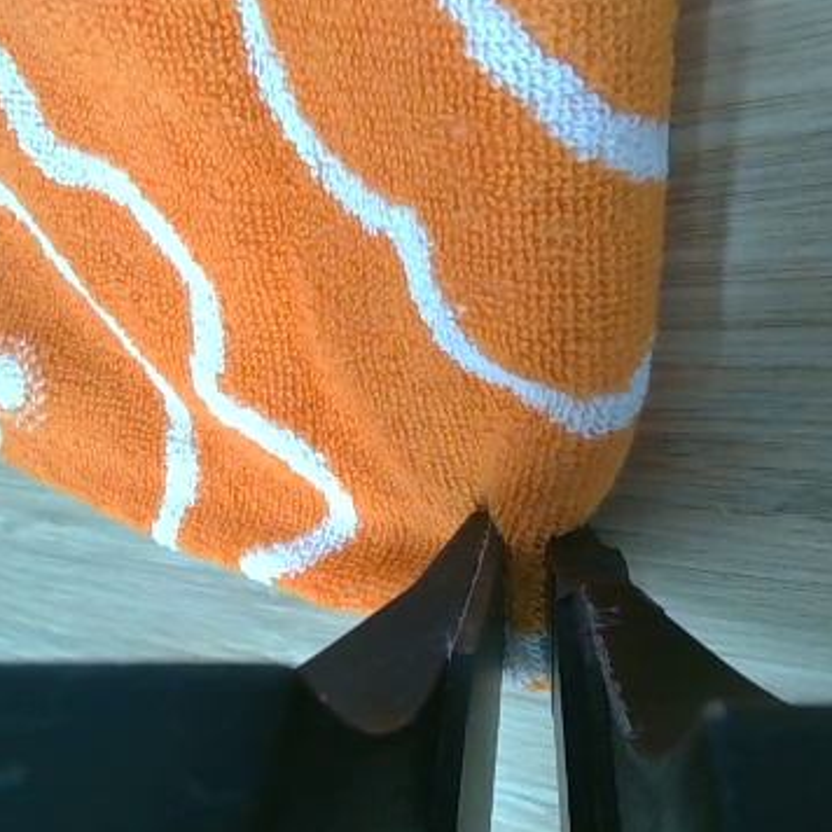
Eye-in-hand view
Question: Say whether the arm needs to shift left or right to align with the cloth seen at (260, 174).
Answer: Horizontally, the cloth seen at (260, 174) is offset from the gripper to the left.

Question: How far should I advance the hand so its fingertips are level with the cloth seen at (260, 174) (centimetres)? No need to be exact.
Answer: Along the tool axis, the cloth seen at (260, 174) sits beyond the tool tip by 3 centimetres.

